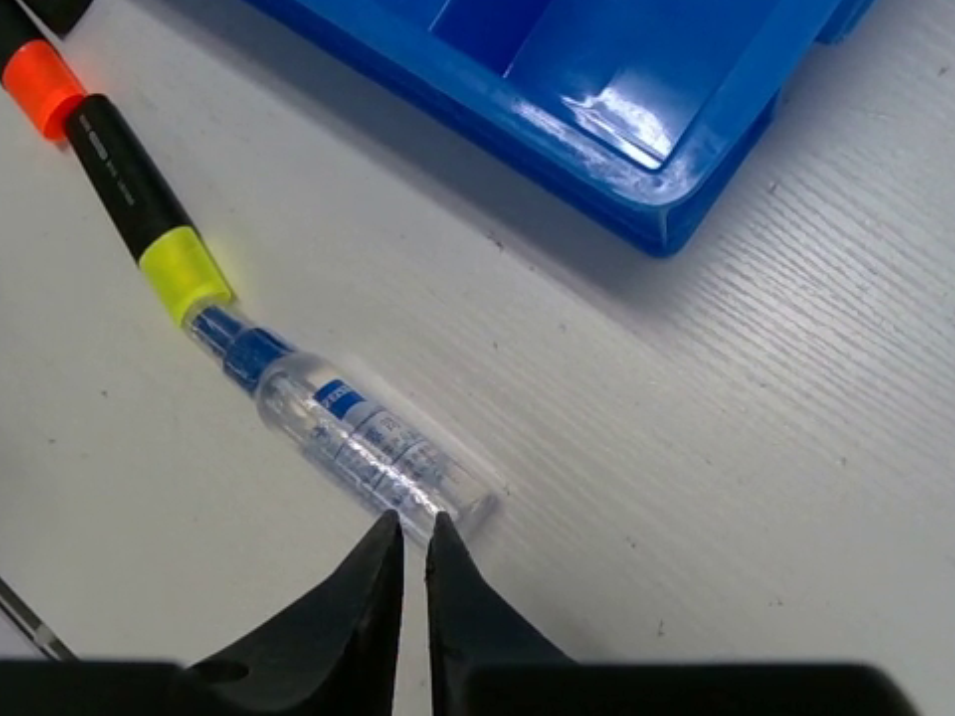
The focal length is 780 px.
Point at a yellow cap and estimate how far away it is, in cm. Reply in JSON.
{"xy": [176, 263], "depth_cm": 29.7}
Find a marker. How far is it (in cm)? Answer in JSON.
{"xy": [24, 62], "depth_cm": 31.6}
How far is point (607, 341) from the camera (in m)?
0.266
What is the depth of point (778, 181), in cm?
24.9
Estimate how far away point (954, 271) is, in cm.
23.6
